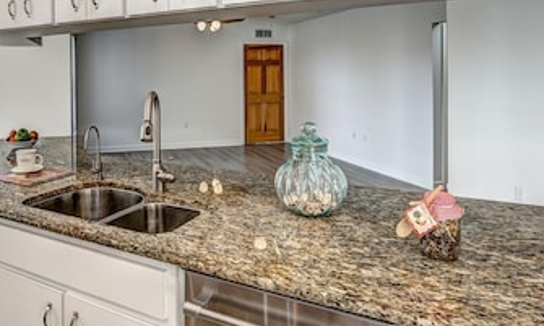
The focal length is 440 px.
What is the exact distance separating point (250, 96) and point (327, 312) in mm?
6895

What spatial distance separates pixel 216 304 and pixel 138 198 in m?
0.85

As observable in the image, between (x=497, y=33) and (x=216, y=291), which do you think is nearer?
(x=216, y=291)

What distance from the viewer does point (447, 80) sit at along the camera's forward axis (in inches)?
172

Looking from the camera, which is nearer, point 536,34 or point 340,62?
point 536,34

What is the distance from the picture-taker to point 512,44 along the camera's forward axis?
403 cm

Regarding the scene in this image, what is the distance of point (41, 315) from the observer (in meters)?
1.54

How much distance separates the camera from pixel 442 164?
4.53 meters

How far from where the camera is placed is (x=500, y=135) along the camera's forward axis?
4129 mm

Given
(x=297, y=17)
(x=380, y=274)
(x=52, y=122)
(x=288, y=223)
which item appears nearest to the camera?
(x=380, y=274)

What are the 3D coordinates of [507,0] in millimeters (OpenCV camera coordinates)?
(1919, -1386, 3971)

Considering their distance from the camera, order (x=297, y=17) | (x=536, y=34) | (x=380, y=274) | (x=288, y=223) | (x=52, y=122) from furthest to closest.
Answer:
(x=297, y=17) > (x=52, y=122) > (x=536, y=34) > (x=288, y=223) > (x=380, y=274)

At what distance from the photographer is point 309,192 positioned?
1.60 m

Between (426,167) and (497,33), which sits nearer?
(497,33)

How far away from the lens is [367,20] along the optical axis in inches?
221

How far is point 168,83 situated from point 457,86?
16.2 feet

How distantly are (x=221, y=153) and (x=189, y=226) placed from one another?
6.03 meters

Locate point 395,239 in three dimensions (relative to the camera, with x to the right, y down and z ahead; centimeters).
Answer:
(35, 22, 145)

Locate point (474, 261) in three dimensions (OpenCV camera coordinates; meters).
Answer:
(0.51, 0.25, 1.31)

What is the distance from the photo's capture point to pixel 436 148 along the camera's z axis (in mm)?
4808

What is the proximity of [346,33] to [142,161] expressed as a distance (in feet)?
12.5

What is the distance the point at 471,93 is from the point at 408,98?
936 mm

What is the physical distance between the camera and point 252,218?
160cm
